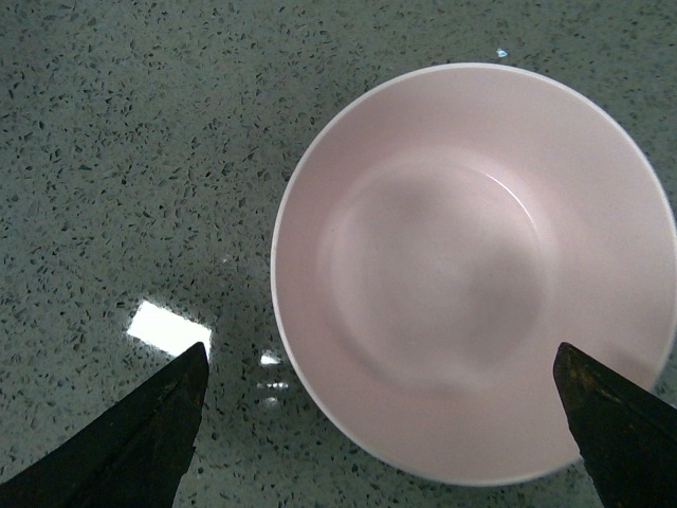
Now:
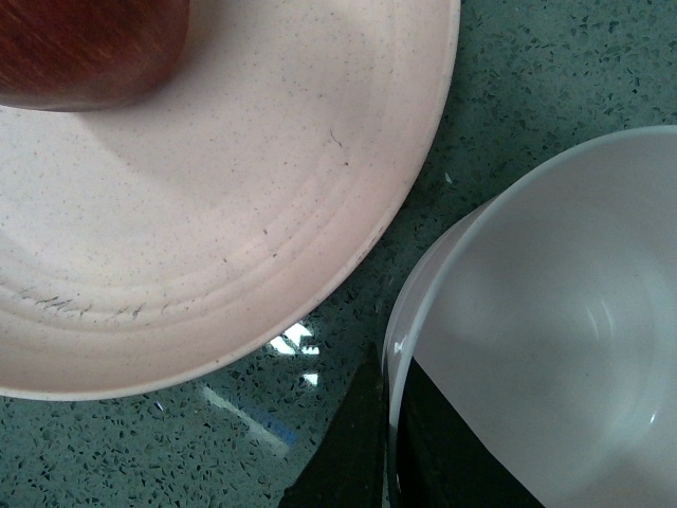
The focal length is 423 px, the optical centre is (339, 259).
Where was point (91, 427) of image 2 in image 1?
out of view
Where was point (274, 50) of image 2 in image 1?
out of view
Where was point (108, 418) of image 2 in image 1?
out of view
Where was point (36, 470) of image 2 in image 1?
out of view
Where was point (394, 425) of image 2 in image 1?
on the gripper
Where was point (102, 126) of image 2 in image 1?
out of view
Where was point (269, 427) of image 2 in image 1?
out of view
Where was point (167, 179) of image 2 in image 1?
out of view
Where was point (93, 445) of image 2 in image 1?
out of view
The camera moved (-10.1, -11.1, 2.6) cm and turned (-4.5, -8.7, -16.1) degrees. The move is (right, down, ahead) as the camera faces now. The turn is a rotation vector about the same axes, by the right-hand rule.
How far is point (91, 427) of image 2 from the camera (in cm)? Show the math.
Match in image 1: out of view, so can't triangulate
Depth by eye ~ 14.7 cm
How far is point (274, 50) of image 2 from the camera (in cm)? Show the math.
Match in image 1: out of view, so can't triangulate
Depth by eye ~ 13.7 cm
